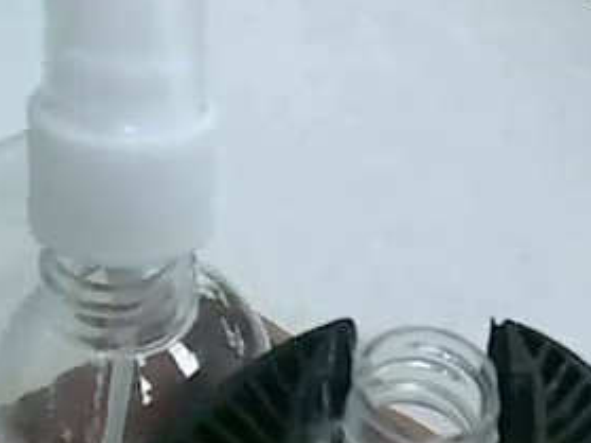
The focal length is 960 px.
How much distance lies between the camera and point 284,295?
0.276 m

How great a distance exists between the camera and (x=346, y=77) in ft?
1.153

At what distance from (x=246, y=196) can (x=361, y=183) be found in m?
0.037

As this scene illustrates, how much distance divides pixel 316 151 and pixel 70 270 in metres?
0.189

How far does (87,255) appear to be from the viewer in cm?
13.6

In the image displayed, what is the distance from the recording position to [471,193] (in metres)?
0.309

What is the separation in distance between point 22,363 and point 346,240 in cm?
14.9

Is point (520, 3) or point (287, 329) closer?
point (287, 329)

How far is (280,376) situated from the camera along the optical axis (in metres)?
0.122

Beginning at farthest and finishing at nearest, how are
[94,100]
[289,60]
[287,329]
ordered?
[289,60] → [287,329] → [94,100]

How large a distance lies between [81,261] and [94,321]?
0.012 m

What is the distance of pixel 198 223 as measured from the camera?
137 mm

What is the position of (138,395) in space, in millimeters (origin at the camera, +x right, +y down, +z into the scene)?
(-24, 27, 152)

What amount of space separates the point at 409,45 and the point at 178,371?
9.46 inches

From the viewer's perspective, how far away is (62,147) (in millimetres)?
126

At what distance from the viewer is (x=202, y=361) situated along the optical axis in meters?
0.154

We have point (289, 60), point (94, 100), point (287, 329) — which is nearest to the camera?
point (94, 100)

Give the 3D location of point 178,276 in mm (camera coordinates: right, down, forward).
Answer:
(-17, 8, 143)

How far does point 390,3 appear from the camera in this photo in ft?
1.267

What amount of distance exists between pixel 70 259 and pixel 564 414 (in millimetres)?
70

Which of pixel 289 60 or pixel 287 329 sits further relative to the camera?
pixel 289 60

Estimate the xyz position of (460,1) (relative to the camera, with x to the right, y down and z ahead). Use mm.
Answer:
(67, -90, 389)
